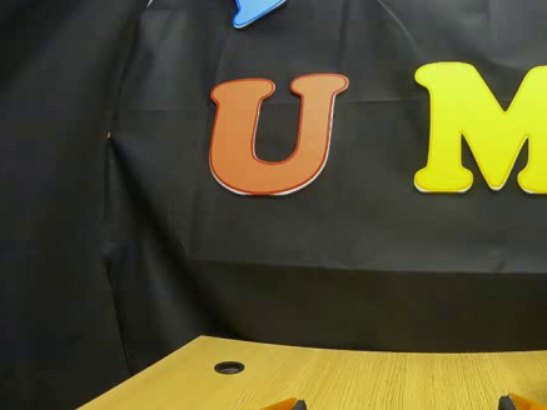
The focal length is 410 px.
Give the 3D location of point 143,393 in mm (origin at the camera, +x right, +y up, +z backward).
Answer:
(-214, -292, -507)

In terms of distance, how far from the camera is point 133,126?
0.829m

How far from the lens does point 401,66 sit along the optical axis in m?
0.700

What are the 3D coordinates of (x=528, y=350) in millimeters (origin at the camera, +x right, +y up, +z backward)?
(444, -302, -566)

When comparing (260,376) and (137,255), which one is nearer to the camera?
(260,376)

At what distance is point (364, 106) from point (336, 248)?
0.303 meters

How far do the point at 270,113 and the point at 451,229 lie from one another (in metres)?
0.422

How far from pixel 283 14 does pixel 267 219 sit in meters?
0.498

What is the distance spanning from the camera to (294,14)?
0.780m

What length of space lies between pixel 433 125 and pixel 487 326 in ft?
1.410

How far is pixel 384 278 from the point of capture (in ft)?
2.184

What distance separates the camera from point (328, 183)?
0.720 m

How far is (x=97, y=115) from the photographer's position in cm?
79.1

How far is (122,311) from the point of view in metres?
0.802

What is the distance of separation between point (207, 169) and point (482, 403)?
2.171 ft

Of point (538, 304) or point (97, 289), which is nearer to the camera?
point (538, 304)

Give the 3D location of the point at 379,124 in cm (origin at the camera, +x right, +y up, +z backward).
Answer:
(18.8, 17.1, -70.6)

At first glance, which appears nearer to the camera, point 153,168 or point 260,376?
point 260,376

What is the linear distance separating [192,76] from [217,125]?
0.152m

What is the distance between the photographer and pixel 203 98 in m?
0.810

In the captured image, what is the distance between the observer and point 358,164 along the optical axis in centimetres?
70.9
